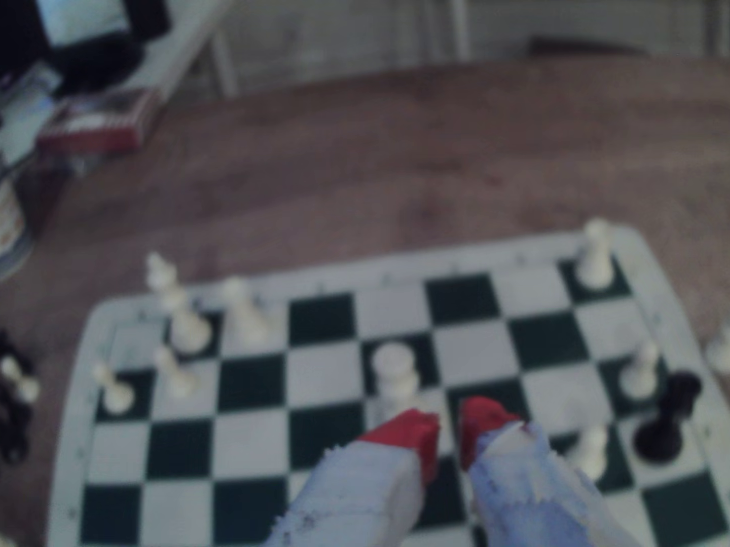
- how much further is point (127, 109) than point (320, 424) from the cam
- 7.8 inches farther.
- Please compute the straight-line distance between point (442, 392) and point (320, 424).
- Around 2.3 inches.
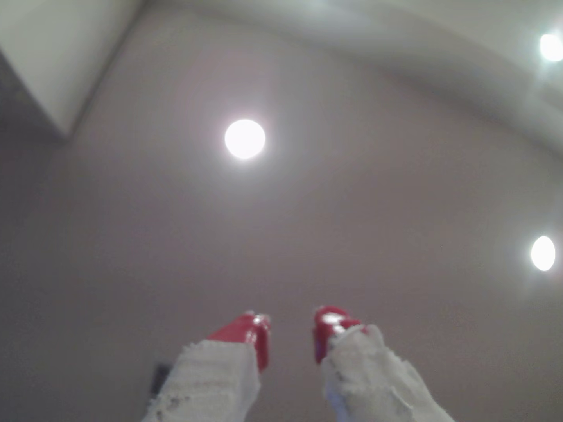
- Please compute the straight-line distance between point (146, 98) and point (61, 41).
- Around 22.2 inches.
